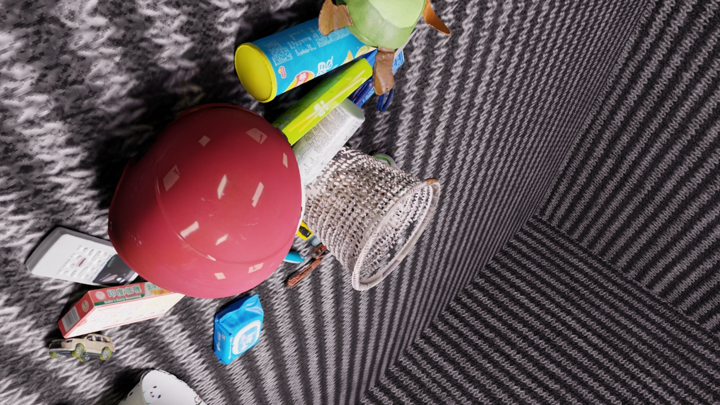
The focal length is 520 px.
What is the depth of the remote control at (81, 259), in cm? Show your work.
Edges: (30, 255), (137, 275)
True size parallel to the image plane ≈ 13.3 cm
Size in pixels = √((137 − 30)² + (275 − 255)²) = 109 px
Depth = focal length × true size ÷ size in pixels = 520 × 13.3 ÷ 109 = 63.4 cm
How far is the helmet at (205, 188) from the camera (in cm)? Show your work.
Edges: (109, 205), (302, 205)
True size parallel to the image plane ≈ 21.6 cm
Size in pixels = 302 − 109 = 193 px
Depth = focal length × true size ÷ size in pixels = 520 × 21.6 ÷ 193 = 58.2 cm
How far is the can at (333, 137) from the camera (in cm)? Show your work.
Edges: (361, 109), (301, 181)
True size parallel to the image plane ≈ 14.4 cm
Size in pixels = √((361 − 301)² + (181 − 109)²) = 94 px
Depth = focal length × true size ÷ size in pixels = 520 × 14.4 ÷ 94 = 79.7 cm
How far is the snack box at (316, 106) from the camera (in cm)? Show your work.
Edges: (283, 133), (367, 60)
True size parallel to the image plane ≈ 15.5 cm
Size in pixels = √((367 − 283)² + (133 − 60)²) = 111 px
Depth = focal length × true size ÷ size in pixels = 520 × 15.5 ÷ 111 = 72.6 cm
